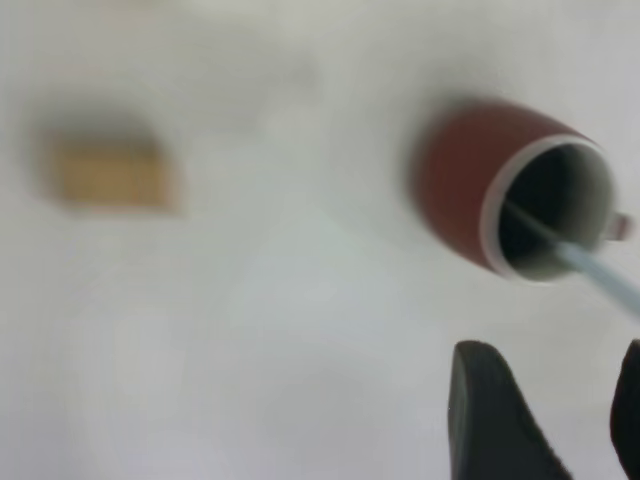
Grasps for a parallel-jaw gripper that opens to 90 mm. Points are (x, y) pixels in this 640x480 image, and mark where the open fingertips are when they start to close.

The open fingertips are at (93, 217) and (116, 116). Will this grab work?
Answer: Yes

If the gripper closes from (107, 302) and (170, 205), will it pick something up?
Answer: No

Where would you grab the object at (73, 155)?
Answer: [[110, 214], [114, 119]]

